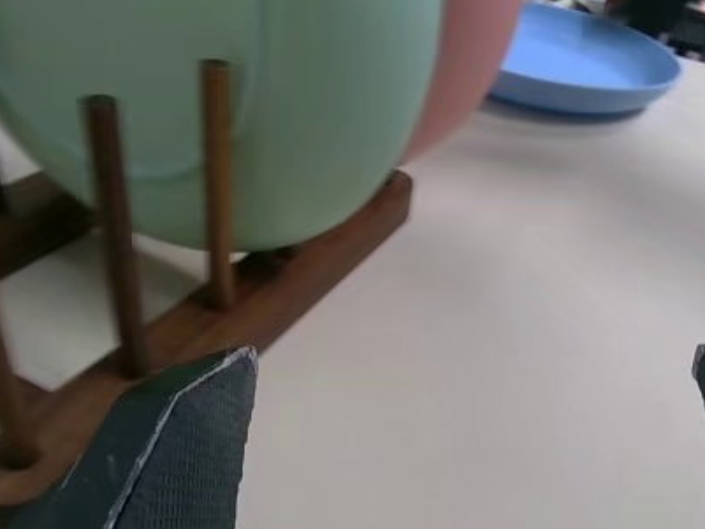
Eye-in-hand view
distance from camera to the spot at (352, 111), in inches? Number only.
7.6
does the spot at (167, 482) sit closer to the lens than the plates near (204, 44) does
yep
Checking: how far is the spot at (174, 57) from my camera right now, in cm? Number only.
20.4
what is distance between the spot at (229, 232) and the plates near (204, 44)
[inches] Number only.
2.1
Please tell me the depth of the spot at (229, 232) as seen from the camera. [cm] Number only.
21.7
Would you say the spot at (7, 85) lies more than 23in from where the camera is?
nope
